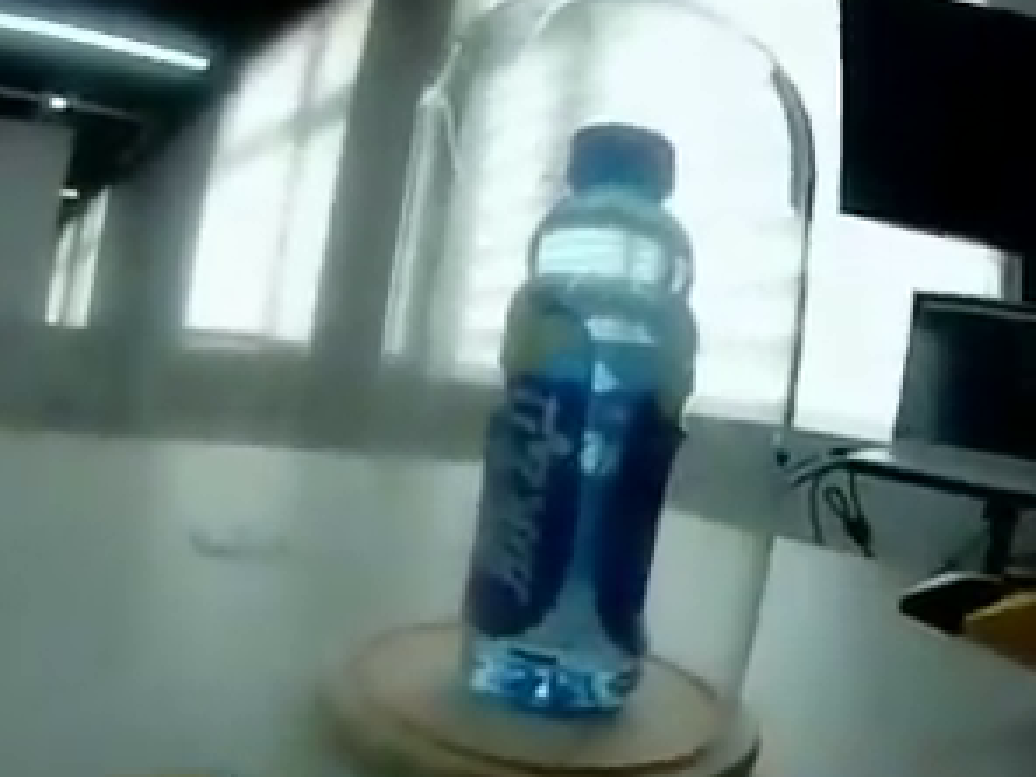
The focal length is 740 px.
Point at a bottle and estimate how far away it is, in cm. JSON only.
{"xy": [600, 341], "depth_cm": 23.6}
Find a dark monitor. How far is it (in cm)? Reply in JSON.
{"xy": [1027, 138], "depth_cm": 73.2}
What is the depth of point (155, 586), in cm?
38.2
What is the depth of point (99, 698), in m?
0.241
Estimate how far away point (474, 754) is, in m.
0.221
